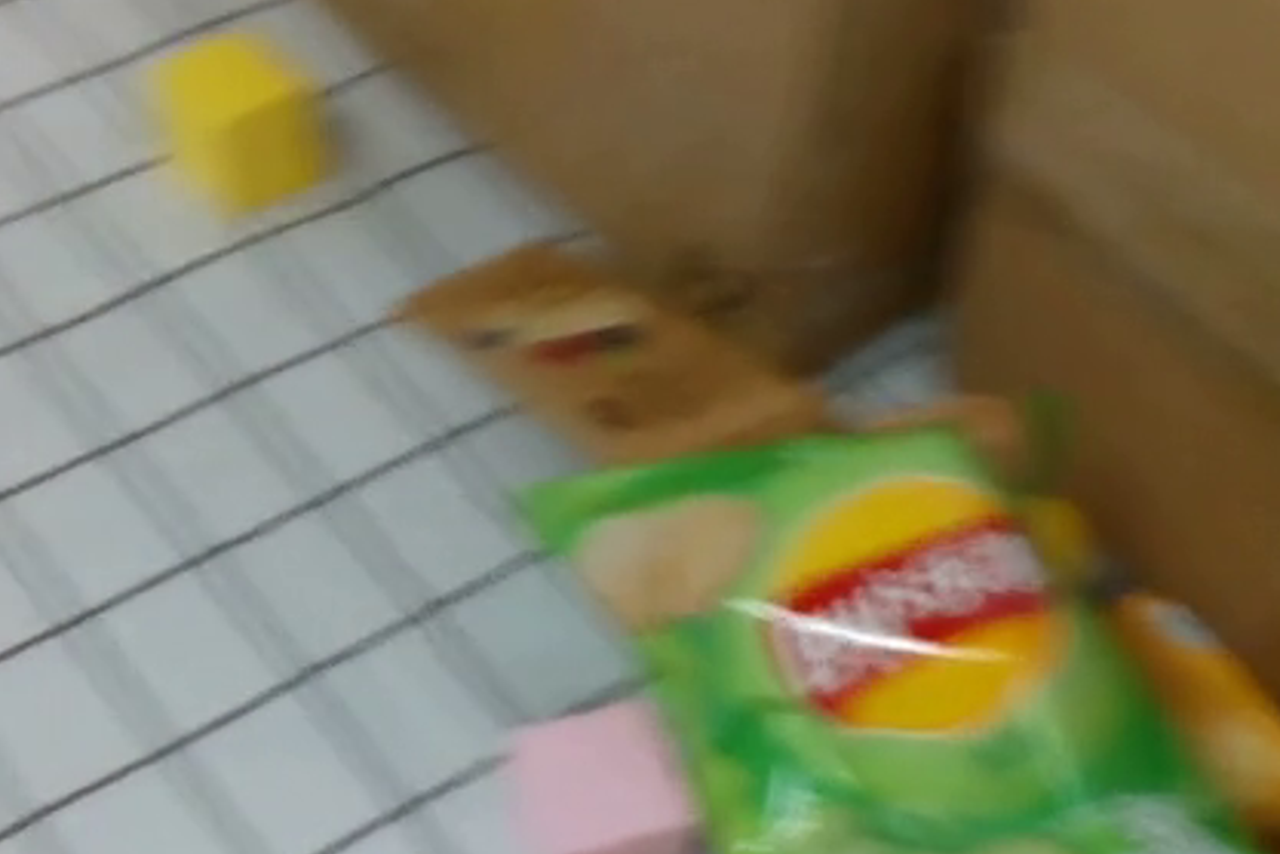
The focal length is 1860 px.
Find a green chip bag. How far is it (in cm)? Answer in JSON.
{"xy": [946, 794], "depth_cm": 38.3}
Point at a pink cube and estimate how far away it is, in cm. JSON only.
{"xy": [600, 806], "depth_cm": 43.1}
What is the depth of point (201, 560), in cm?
50.1
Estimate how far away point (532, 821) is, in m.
0.428
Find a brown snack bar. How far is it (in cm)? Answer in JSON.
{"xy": [593, 333], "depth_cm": 52.1}
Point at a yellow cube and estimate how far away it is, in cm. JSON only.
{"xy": [244, 121], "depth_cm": 53.9}
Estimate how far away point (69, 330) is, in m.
0.539
